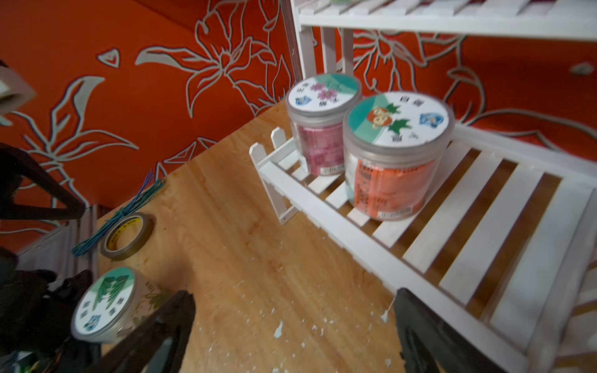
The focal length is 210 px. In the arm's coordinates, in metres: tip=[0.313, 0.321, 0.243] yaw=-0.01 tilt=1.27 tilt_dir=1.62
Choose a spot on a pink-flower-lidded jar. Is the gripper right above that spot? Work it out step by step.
Pink-flower-lidded jar: at (322, 96)
Going straight down, the gripper lands at: (328, 371)
Offset right in the image ≈ 0.031 m (measured in the arm's xy plane; from this camera angle, the point appears left of the landing spot)
Offset up in the image ≈ 0.185 m
Image right, in the arm's axes = (cos(yaw), sin(yaw)) = (cos(-0.01), sin(-0.01)) = (1.000, -0.010)
Image up, in the arm's axes = (-sin(yaw), cos(yaw)) = (0.010, 1.000)
Move = offset right × image right + offset up × image up = 0.031 × (1.000, -0.010) + 0.185 × (0.010, 1.000) = (0.033, 0.185) m
Target = tip + move = (0.313, 0.321) + (0.033, 0.185) = (0.346, 0.506) m
Distance to move = √(0.033² + 0.185²) = 0.188 m
Lined up (within 0.02 m)? 0.188 ≥ 0.02, so no
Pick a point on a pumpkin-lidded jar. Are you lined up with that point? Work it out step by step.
Pumpkin-lidded jar: at (397, 119)
Going straight down, the gripper lands at: (328, 371)
Offset right in the image ≈ 0.087 m
Offset up in the image ≈ 0.125 m
Image right, in the arm's axes = (cos(yaw), sin(yaw)) = (cos(-0.01), sin(-0.01)) = (1.000, -0.010)
Image up, in the arm's axes = (-sin(yaw), cos(yaw)) = (0.010, 1.000)
Move = offset right × image right + offset up × image up = 0.087 × (1.000, -0.010) + 0.125 × (0.010, 1.000) = (0.088, 0.124) m
Target = tip + move = (0.313, 0.321) + (0.088, 0.124) = (0.401, 0.445) m
Distance to move = √(0.088² + 0.124²) = 0.152 m
Lined up (within 0.02 m)? 0.152 ≥ 0.02, so no
